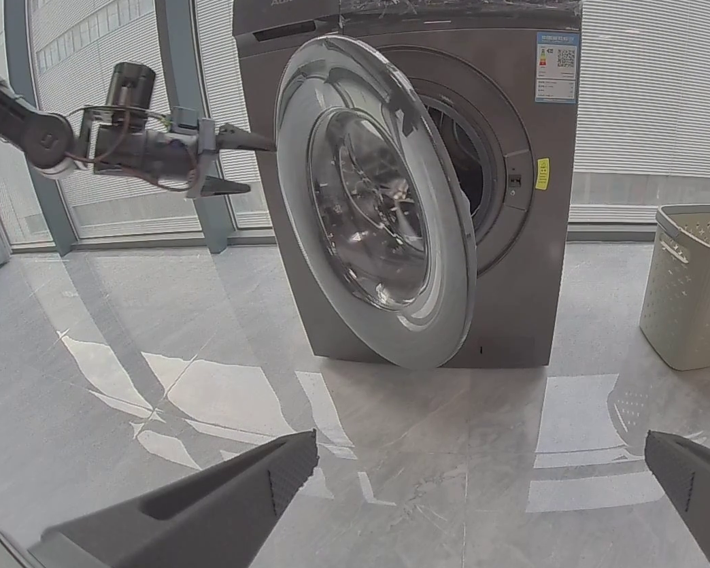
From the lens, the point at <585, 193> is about 45 inches away.
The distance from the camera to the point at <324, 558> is 21 inches.
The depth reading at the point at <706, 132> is 33 inches.
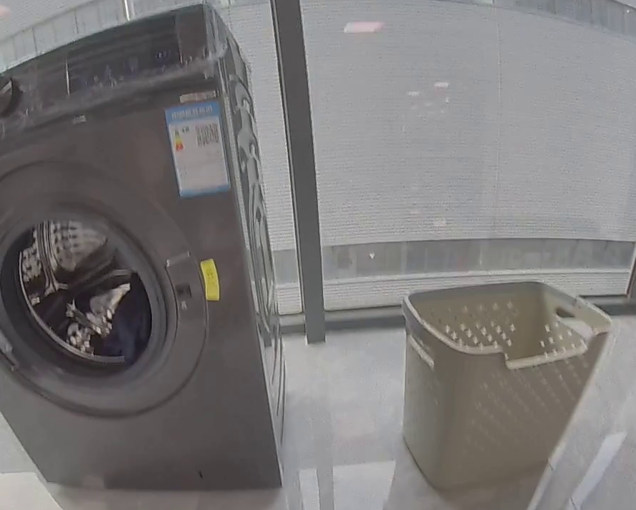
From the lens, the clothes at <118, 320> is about 25 inches away.
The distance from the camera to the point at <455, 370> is 22 inches.
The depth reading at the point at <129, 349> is 23 inches.
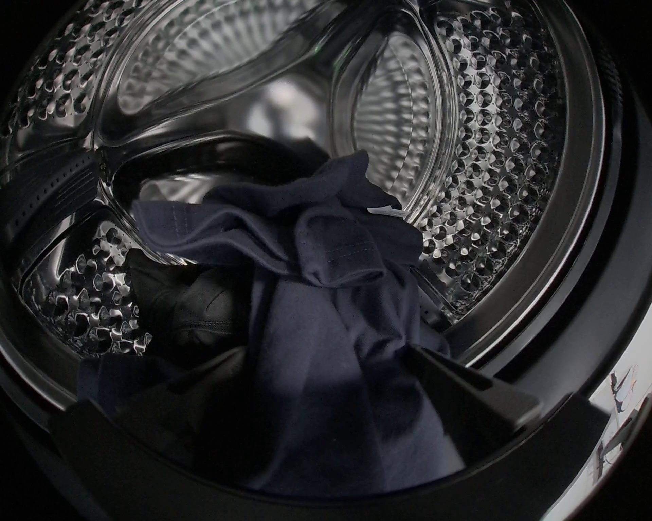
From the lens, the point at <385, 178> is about 10 inches away.
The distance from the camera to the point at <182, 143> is 5 inches.
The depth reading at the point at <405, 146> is 9 inches.
